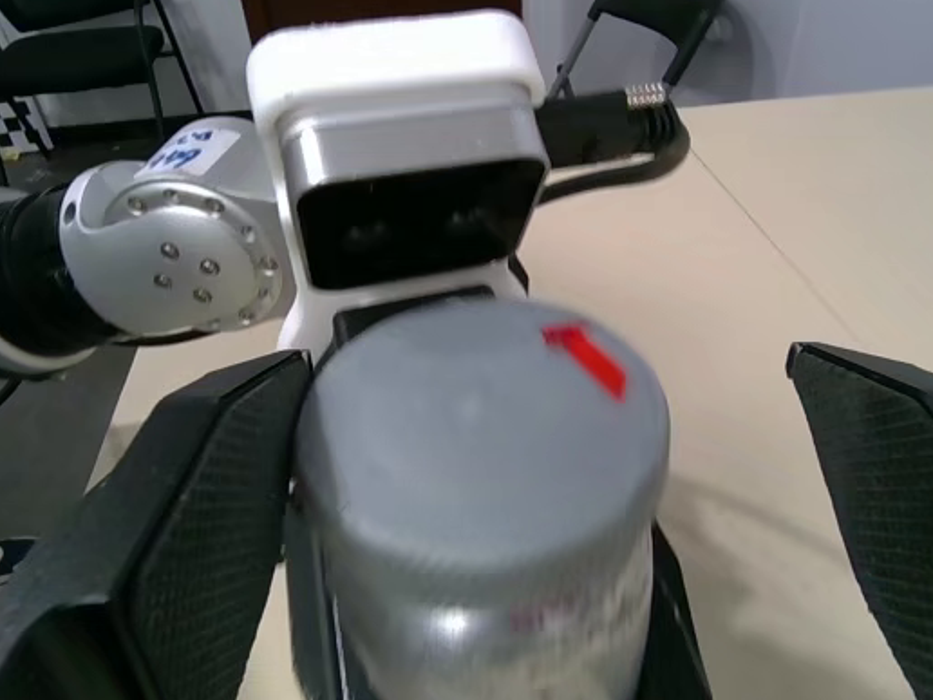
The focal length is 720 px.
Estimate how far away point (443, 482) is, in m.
0.082
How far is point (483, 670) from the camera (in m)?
0.080
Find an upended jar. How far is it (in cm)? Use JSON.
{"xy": [483, 440], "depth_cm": 8.7}
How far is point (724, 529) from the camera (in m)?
0.301
